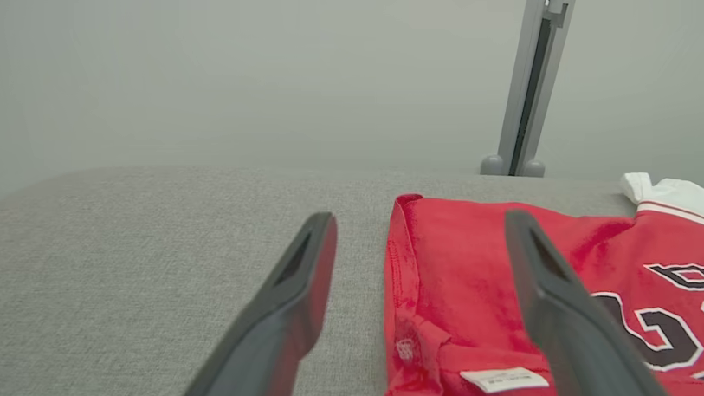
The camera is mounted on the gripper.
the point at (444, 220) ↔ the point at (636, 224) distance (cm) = 14.2
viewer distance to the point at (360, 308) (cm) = 26.0
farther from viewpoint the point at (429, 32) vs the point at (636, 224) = point at (429, 32)
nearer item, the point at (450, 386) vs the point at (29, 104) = point at (450, 386)
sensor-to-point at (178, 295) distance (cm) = 28.0
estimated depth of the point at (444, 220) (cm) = 29.9
